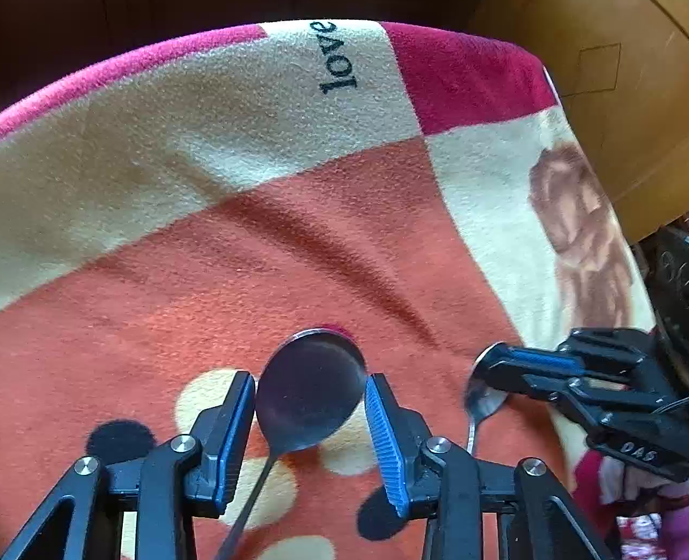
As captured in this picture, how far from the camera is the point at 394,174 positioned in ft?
0.563

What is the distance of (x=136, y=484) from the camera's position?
0.056m

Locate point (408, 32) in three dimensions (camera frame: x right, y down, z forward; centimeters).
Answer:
(4.6, -16.1, 17.0)

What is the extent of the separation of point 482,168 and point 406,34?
102mm

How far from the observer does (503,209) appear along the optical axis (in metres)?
0.202

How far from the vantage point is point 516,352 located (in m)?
0.151

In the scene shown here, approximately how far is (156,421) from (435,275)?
14.6 centimetres

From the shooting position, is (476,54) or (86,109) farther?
(476,54)

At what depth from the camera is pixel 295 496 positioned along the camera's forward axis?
0.113 meters

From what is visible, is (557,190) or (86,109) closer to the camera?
(86,109)

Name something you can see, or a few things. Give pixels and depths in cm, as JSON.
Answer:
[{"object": "blanket", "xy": [216, 178], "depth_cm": 13.7}, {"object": "large spoon", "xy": [310, 391], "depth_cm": 10.9}]

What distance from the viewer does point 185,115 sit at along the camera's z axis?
0.124m

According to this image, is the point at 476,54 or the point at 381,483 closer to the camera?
the point at 381,483

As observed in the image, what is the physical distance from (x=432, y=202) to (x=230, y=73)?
126 mm

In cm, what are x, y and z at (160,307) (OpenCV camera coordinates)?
(-7.5, 1.0, 12.2)

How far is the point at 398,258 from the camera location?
16.2cm

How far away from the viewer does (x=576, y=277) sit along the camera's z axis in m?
0.206

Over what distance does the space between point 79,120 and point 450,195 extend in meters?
0.198
